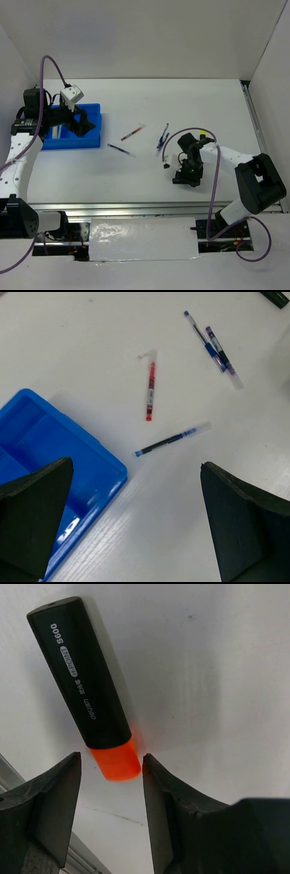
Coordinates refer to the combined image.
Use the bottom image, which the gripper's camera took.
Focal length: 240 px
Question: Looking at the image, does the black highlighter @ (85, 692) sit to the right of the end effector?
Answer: no

